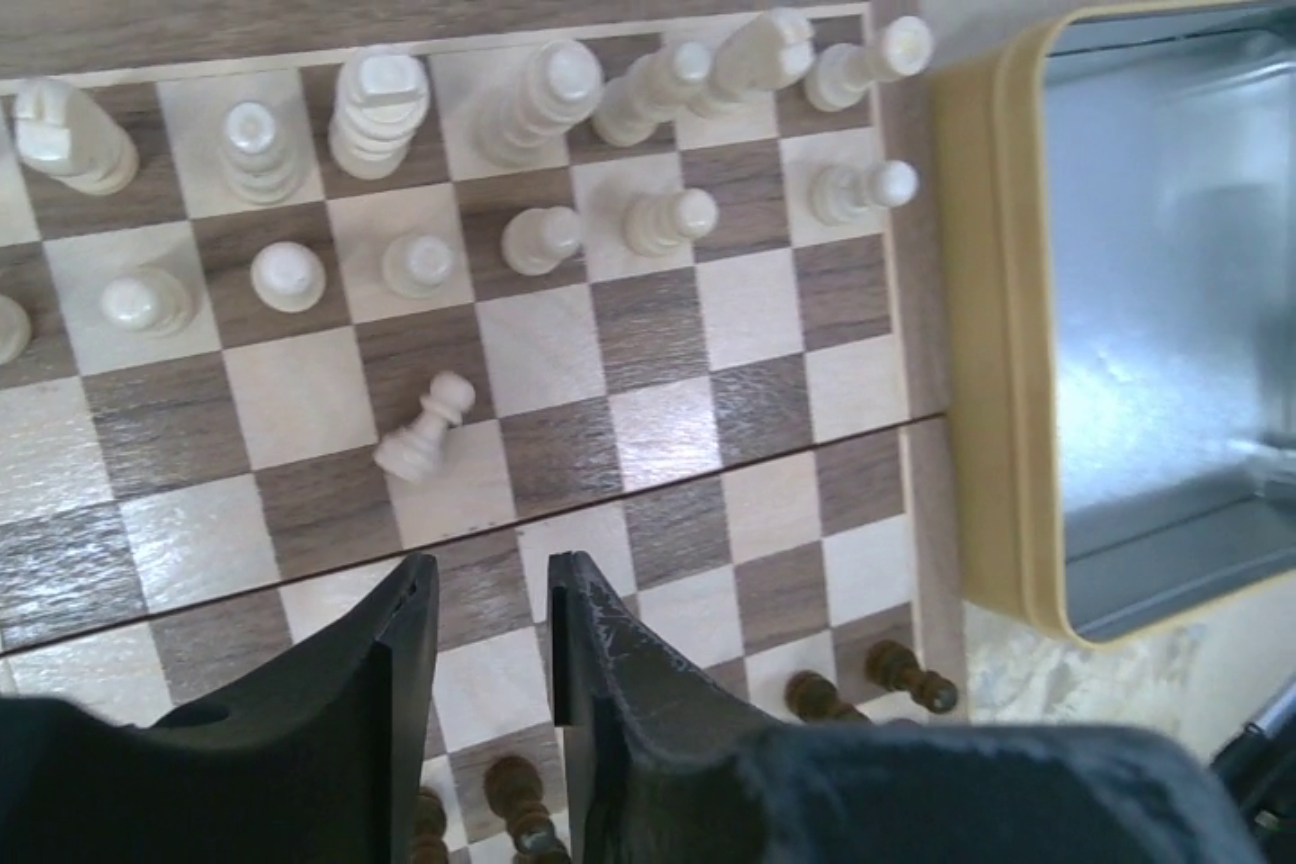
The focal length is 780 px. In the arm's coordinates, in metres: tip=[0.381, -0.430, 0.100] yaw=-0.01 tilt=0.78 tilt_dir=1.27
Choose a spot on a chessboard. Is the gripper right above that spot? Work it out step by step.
Chessboard: pixel (175, 512)
Going straight down, the gripper lands at: (454, 516)
Error right in the image: about -0.066 m
Error up in the image: about 0.003 m
Image right, in the arm's axes = (cos(yaw), sin(yaw)) = (cos(-0.01), sin(-0.01)) = (1.000, -0.010)
Image up, in the arm's axes = (-sin(yaw), cos(yaw)) = (0.010, 1.000)
Move = error right * image right + error up * image up = -0.066 * (1.000, -0.010) + 0.003 * (0.010, 1.000) = (-0.066, 0.004) m
Goal = tip + move = (0.381, -0.430) + (-0.066, 0.004) = (0.315, -0.426) m
Length of the move = sqrt((-0.066)^2 + 0.004^2) = 0.066 m
Lined up (within 0.02 m)? 0.066 >= 0.02, so no
